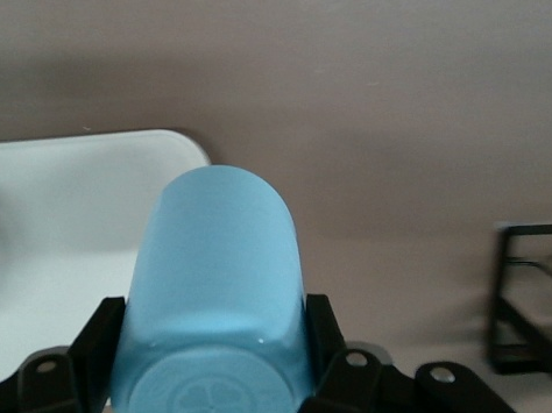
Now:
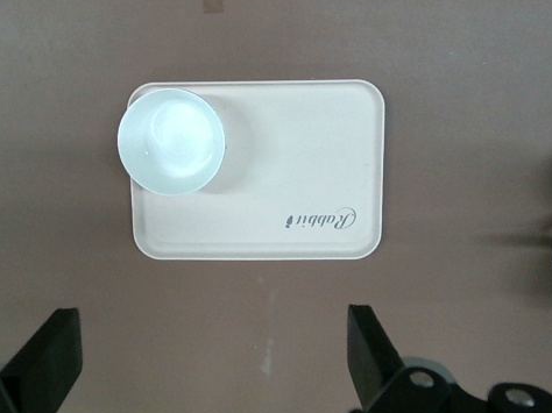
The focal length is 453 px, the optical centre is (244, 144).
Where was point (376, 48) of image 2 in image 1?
[190, 71]
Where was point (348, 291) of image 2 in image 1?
out of view
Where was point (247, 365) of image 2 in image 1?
out of view
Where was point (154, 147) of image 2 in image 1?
out of view
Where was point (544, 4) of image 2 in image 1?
out of view
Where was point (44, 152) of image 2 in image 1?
out of view
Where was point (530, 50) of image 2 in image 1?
[445, 60]
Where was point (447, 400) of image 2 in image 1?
on the gripper
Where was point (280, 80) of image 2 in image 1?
[31, 136]
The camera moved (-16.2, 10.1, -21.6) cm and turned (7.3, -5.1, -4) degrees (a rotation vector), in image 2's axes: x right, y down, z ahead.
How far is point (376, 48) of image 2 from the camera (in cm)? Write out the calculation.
In image 1: (190, 71)
Lens distortion: small
With the camera's turn undone = (190, 71) rotated by (-7.3, 5.1, 4) degrees = (234, 127)
Parallax in x = 234 - 376 = -142 px
Pixels from centre = 234 - 244 = -10 px
Depth = (focal length * move right - pixels from centre * move ahead) / parallax = (453 * (-16.2) - (-10) * (-21.6)) / (-142) = (-7338.6 - 216) / (-142) = -7554.6 / (-142) = 53.2 cm
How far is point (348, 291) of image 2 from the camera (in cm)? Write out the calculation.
In image 1: out of view, so can't triangulate
Depth: about 57.0 cm
